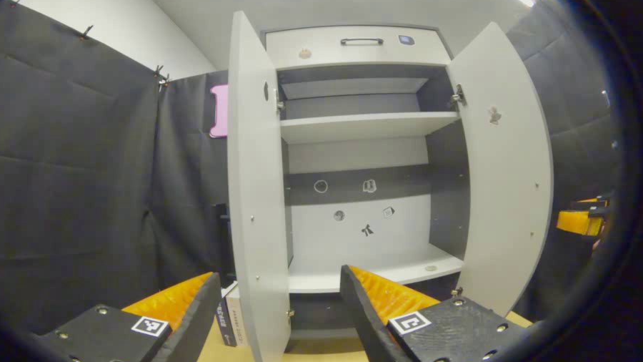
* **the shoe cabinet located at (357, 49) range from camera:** 54 cm.
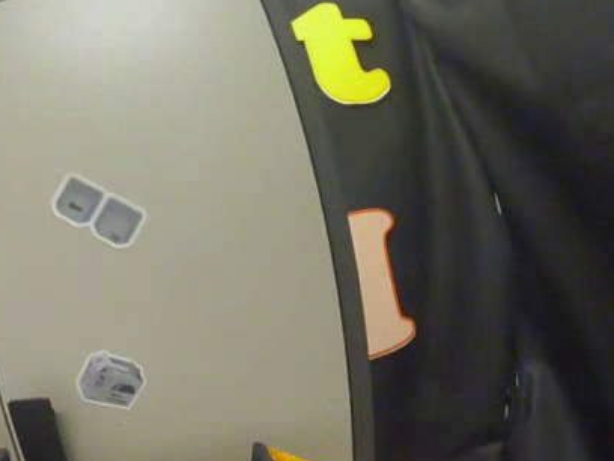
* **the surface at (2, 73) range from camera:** 28 cm.
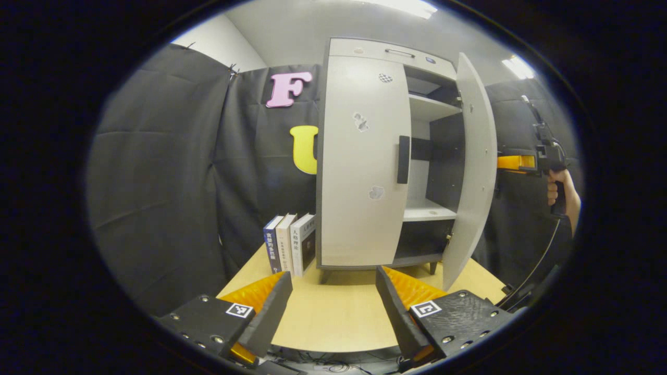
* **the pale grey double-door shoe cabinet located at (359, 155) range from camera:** 38 cm.
